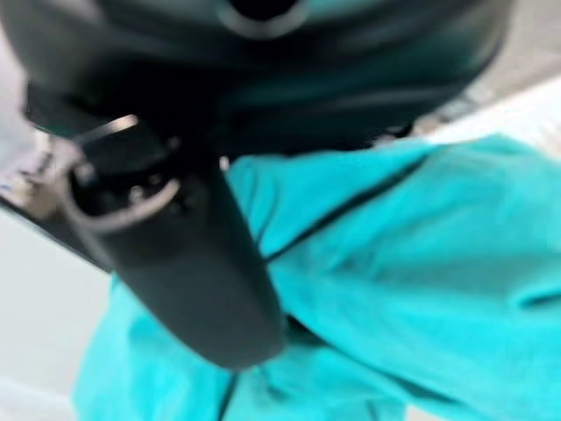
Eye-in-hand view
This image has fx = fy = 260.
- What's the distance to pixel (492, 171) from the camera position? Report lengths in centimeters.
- 8.3 centimeters
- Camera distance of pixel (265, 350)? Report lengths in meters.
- 0.085 meters
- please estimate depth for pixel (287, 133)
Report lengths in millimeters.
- 65 millimeters
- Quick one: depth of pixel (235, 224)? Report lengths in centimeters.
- 6.3 centimeters
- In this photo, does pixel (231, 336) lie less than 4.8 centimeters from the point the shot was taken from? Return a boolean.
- false
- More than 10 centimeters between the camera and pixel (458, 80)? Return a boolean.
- false
